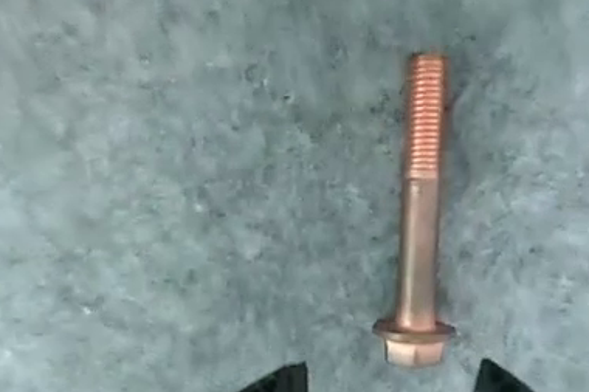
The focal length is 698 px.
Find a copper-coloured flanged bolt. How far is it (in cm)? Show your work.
Position in the image: (417, 200)
Edge pixels: (414, 54), (414, 364)
Apparent span = 364 - 54 = 310 px
Actual span ~ 7.5 cm
Depth = focal length * actual span / apparent span = 698 * 7.5 / 310 = 16.9 cm
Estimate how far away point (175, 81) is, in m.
0.17
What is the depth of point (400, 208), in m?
0.17
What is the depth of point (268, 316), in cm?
18.1
